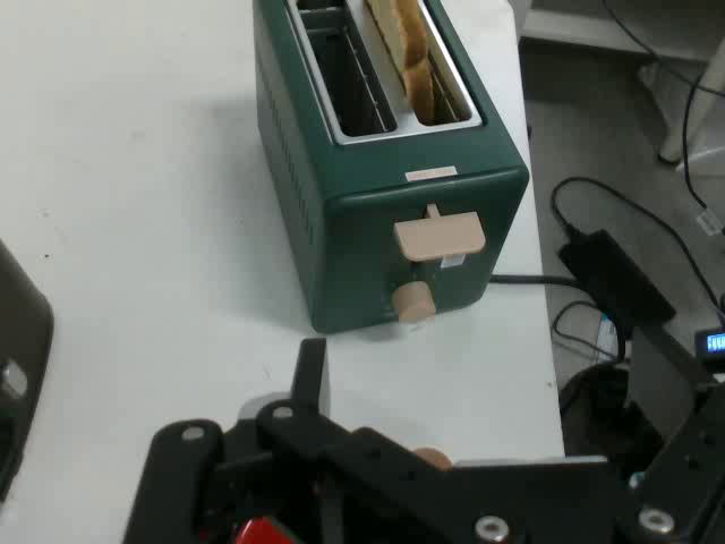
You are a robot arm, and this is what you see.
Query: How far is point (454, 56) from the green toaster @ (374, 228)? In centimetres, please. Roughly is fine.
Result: About 13 cm apart.
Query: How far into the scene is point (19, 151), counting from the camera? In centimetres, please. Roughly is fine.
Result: It's roughly 58 cm from the lens.
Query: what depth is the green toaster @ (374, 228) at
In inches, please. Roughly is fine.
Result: It's 15 in away.
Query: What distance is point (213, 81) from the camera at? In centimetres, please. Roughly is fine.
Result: It's roughly 64 cm from the lens.
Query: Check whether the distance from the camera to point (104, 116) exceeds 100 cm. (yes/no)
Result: no
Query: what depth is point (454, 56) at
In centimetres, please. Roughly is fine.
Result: I'd estimate 44 cm.
